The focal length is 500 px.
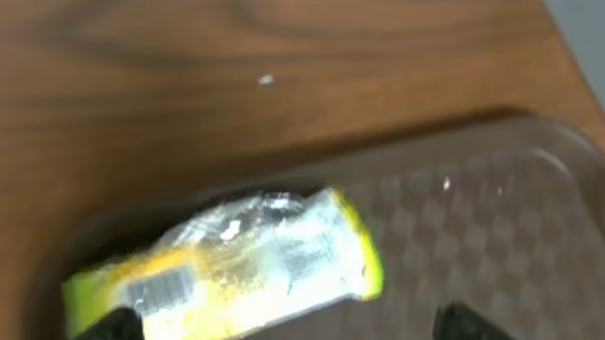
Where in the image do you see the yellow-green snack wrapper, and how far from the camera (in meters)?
(228, 279), 0.203 meters

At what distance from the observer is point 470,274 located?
0.830ft

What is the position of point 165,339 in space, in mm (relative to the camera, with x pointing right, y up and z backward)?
(-52, -64, -190)

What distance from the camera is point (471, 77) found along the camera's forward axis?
0.970 ft

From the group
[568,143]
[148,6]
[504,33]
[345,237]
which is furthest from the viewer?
[504,33]

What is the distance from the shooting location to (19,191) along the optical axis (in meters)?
0.22

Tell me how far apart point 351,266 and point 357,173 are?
53mm

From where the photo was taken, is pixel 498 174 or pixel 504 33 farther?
pixel 504 33

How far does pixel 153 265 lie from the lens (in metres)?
0.20

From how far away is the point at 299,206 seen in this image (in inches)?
8.95

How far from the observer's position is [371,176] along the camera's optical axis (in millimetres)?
257

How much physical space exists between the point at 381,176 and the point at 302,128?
4.7 centimetres

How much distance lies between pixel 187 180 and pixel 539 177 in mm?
191

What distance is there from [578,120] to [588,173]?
35 millimetres

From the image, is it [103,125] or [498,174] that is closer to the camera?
[103,125]

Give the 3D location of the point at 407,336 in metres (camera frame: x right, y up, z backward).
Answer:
(0.048, -0.077, -0.236)

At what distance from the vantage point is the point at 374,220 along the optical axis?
0.25 m

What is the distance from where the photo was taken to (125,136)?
0.24 metres
